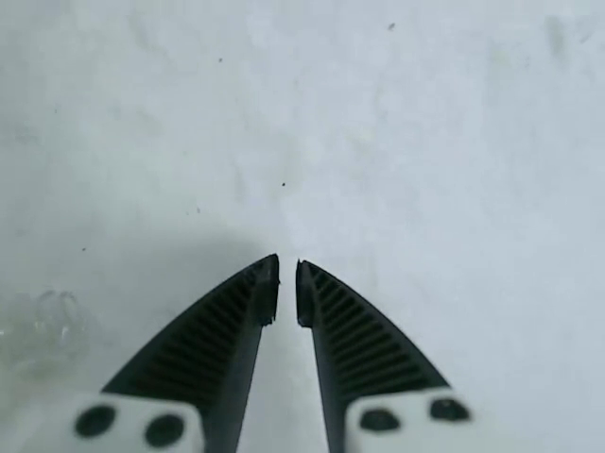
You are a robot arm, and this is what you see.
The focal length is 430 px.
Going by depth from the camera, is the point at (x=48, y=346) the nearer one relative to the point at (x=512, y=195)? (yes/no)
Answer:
yes
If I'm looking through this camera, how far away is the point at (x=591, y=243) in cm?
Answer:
19.8
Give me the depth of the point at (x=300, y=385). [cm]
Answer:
18.1
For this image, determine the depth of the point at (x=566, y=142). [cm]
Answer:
19.9
